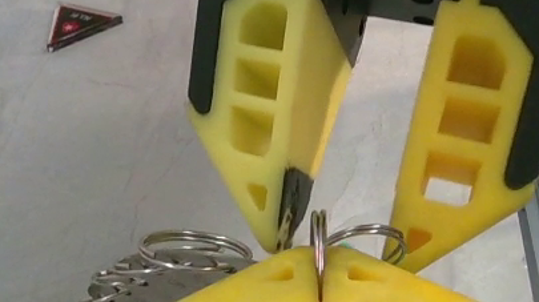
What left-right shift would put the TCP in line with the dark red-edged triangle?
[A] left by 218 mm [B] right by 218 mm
[A]
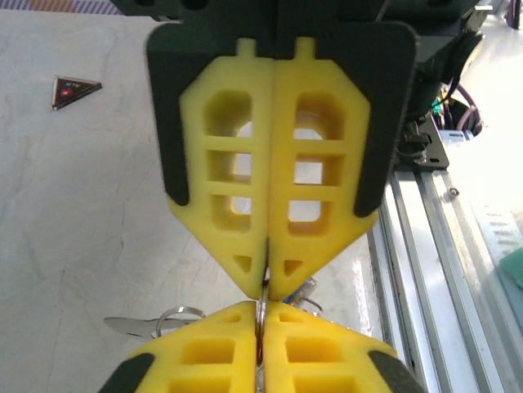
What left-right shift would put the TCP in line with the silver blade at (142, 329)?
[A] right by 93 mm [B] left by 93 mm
[B]
